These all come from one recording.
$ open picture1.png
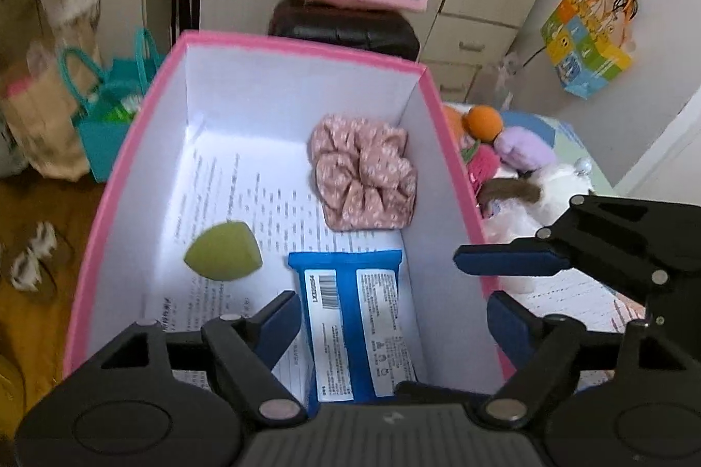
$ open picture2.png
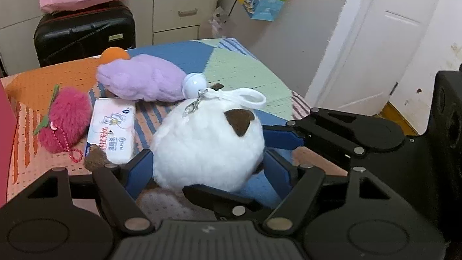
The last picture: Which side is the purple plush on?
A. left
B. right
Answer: A. left
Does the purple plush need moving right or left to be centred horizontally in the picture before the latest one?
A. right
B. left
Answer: B. left
